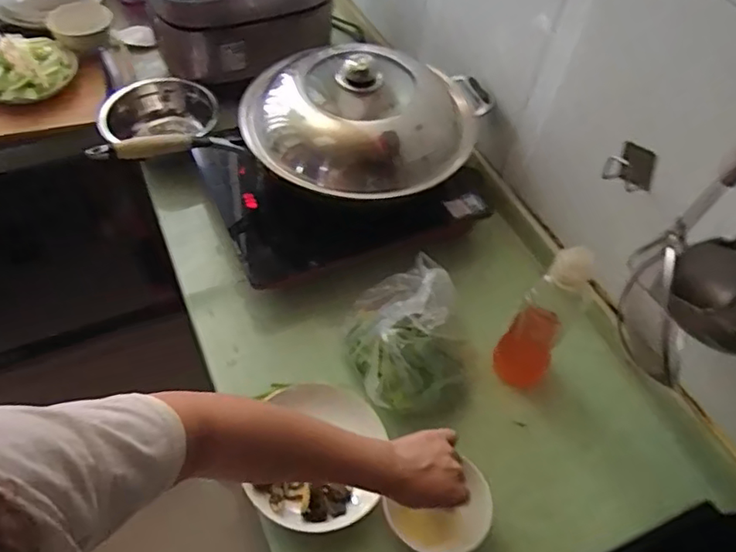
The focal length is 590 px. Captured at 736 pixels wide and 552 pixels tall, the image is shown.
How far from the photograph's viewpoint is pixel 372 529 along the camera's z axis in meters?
0.658

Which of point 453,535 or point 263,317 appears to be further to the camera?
point 263,317

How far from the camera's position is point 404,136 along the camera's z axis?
0.833m

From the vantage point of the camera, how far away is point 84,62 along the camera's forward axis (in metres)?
1.199

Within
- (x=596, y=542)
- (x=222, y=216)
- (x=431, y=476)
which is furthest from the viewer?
(x=222, y=216)

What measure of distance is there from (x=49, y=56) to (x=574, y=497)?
3.760 feet

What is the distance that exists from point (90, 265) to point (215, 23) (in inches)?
29.16

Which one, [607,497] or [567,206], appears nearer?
[607,497]

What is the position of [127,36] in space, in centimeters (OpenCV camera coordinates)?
(-51.2, -51.0, 123.3)

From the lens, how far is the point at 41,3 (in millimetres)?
1233

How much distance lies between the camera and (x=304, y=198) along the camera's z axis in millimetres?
941

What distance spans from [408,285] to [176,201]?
44.9 centimetres

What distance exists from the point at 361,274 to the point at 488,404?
24.6 cm

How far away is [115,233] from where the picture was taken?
1.432 meters

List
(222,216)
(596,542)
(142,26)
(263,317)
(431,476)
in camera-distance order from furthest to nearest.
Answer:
(142,26) → (222,216) → (263,317) → (596,542) → (431,476)

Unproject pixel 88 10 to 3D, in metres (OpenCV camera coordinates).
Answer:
(-0.580, -0.552, 1.196)

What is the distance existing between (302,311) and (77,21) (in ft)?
2.914

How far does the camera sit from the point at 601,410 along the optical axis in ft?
2.565

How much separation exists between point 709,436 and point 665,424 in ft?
0.160

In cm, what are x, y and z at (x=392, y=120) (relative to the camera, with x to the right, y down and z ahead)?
(3.3, -21.3, 81.7)

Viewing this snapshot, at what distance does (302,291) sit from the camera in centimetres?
84.0

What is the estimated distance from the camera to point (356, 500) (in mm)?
679

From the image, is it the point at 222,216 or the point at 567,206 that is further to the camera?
the point at 222,216
